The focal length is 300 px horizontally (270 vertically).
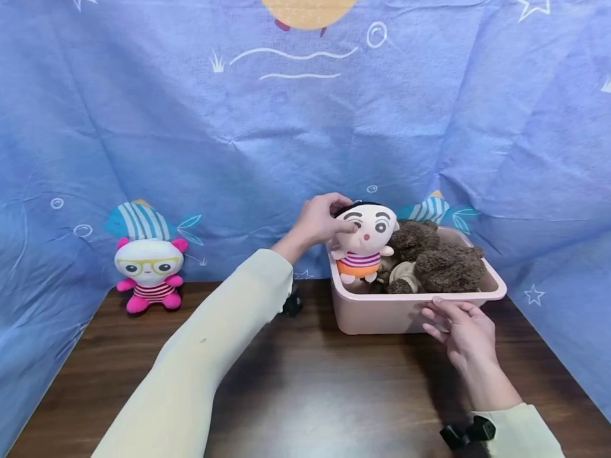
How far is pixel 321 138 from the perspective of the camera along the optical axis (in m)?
0.530

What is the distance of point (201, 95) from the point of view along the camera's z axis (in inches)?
17.02

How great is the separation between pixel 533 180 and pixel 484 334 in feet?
0.933

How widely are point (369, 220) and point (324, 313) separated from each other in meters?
0.300

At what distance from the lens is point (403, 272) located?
60.4 centimetres

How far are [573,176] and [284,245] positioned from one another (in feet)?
1.392

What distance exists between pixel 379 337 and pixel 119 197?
2.044 ft

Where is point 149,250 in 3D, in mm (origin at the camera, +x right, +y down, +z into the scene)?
(-321, 49, 602)

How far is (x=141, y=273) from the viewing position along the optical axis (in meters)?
0.611

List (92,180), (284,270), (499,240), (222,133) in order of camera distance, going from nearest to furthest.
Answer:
(284,270)
(222,133)
(92,180)
(499,240)

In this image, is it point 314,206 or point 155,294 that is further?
point 155,294

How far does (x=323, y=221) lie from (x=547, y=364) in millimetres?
584

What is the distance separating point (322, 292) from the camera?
770mm

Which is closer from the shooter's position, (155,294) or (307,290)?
(155,294)

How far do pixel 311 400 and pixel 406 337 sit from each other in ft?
0.817

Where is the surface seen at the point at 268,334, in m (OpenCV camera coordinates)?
(-0.080, 0.251, 0.633)

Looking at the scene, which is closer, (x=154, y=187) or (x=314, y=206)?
(x=314, y=206)

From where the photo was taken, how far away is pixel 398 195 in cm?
61.8

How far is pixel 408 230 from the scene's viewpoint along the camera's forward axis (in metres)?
0.620

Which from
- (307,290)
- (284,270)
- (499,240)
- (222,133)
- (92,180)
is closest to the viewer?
(284,270)

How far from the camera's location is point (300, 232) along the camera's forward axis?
1.477 feet

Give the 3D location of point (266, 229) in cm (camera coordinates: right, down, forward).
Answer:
(-8.5, 0.0, 64.1)

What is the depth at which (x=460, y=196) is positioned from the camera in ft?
2.077
